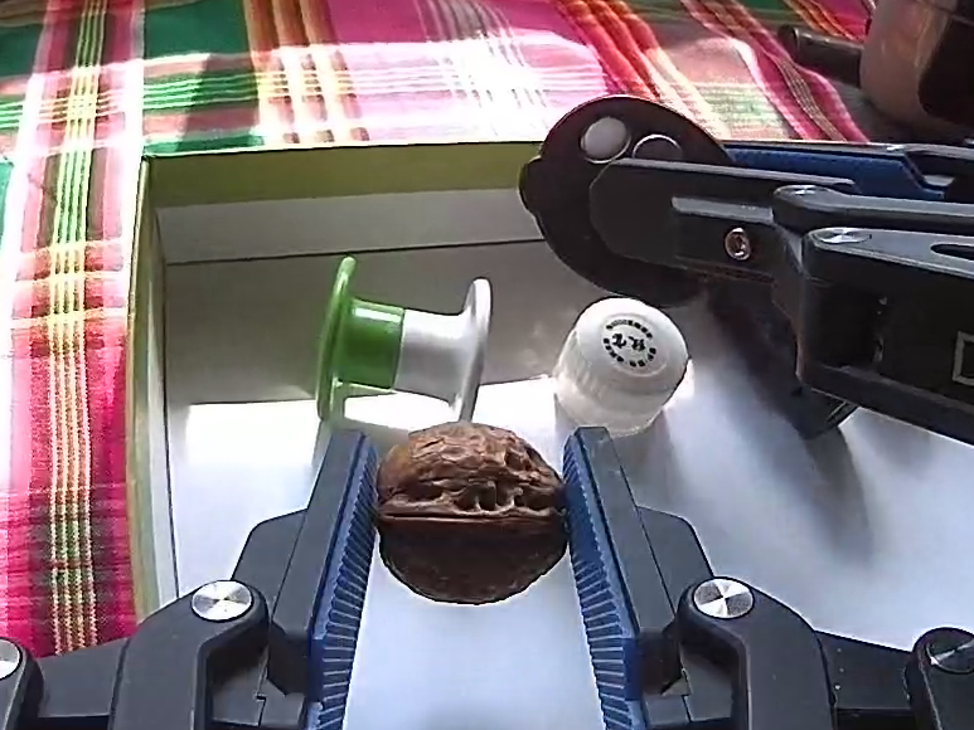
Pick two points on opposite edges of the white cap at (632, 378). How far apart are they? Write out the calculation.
Physical size ≈ 2.6 cm
Endpoints: (566, 339), (670, 401)
Size in pixels = √((670 − 566)² + (401 − 339)²) = 121 px
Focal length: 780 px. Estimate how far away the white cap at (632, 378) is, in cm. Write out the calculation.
Distance from the camera = focal length × physical size / size in pixels = 780 × 2.6 / 121 = 16.8 cm
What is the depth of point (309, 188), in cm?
17.2
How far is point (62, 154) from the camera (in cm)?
19.7
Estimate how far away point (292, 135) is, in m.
0.22
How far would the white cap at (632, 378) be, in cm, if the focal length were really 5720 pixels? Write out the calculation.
Distance from the camera = focal length × physical size / size in pixels = 5720 × 2.6 / 121 = 122.9 cm
